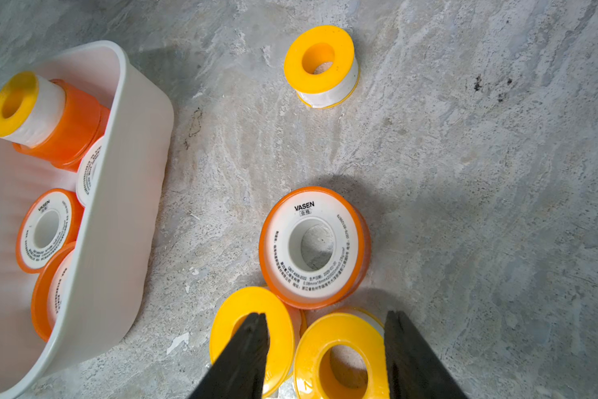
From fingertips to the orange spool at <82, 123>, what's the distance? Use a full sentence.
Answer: The Euclidean distance from the gripper fingertips to the orange spool at <82, 123> is 26.9 cm.
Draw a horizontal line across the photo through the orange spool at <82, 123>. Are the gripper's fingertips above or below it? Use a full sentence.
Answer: In the photo, the gripper's fingertips are below the orange spool at <82, 123>.
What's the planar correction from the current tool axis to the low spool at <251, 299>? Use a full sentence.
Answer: The alignment correction needed for the low spool at <251, 299> in the gripper's own frame is 4.3 cm left and 5.2 cm down.
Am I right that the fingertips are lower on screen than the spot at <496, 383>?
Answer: No.
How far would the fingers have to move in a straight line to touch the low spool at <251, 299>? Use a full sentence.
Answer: The low spool at <251, 299> lies roughly 8.7 cm from the fingertips.
